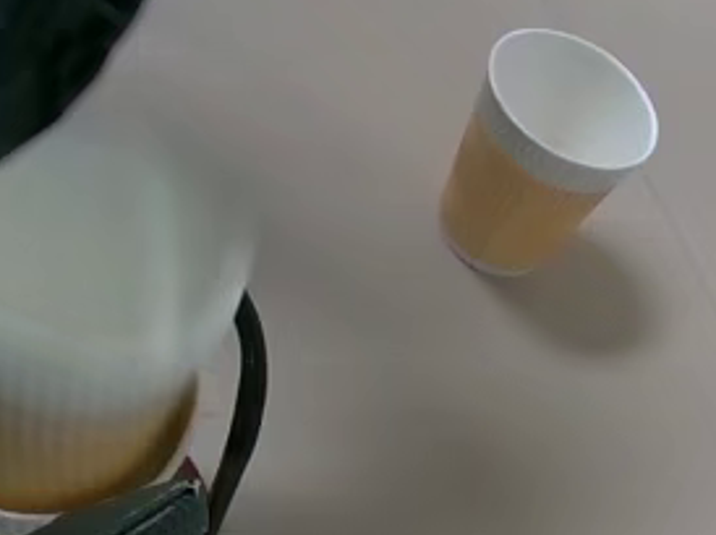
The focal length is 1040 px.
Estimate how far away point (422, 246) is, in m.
0.45
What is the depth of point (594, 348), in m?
0.46
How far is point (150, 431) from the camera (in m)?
0.22
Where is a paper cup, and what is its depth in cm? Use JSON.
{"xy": [602, 118], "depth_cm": 42.6}
